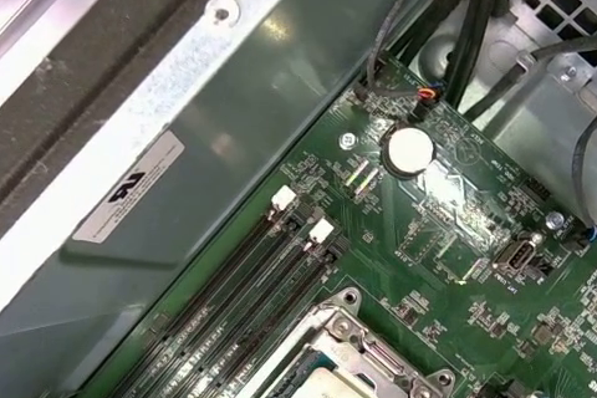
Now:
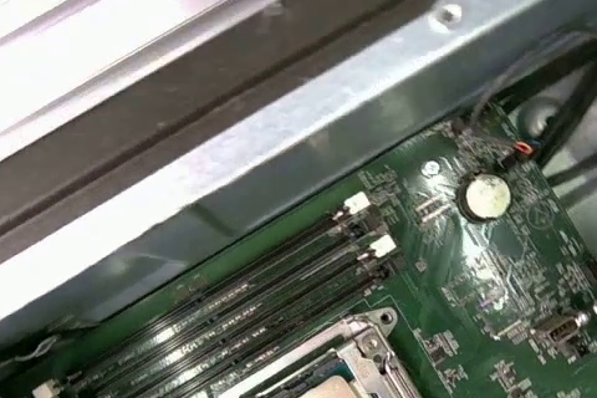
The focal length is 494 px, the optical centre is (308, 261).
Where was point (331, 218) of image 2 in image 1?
[266, 219]
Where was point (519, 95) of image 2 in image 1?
[415, 41]
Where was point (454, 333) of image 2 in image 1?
[420, 291]
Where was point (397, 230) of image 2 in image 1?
[333, 210]
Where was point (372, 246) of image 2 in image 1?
[312, 234]
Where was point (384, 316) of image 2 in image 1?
[348, 296]
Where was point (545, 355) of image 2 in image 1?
[514, 284]
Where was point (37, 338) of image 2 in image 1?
out of view
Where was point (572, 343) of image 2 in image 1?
[535, 265]
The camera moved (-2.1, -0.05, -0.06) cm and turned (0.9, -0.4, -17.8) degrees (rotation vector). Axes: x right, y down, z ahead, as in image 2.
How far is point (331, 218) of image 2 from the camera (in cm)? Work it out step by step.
Same point in image 1: (266, 219)
Lens distortion: small
With the camera's turn undone = (266, 219) rotated by (-0.9, 0.4, 17.8) degrees = (283, 216)
Parallax in x = 283 − 331 = -48 px
Pixels from centre = 283 − 308 = -25 px
Depth = (focal length × move right − pixels from centre × move ahead) / parallax = (494 × (-2.1) − (-25) × (-0.06)) / (-48) = (-1037.4 − 1.5) / (-48) = -1038.9 / (-48) = 21.6 cm
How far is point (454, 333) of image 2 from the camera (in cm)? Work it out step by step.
Same point in image 1: (420, 291)
Lens distortion: small
With the camera's turn undone = (420, 291) rotated by (-0.9, 0.4, 17.8) degrees = (408, 332)
Parallax in x = 408 − 454 = -46 px
Pixels from centre = 408 − 308 = 100 px
Depth = (focal length × move right − pixels from centre × move ahead) / parallax = (494 × (-2.1) − 100 × (-0.06)) / (-46) = (-1037.4 − (-6)) / (-46) = -1031.4 / (-46) = 22.4 cm
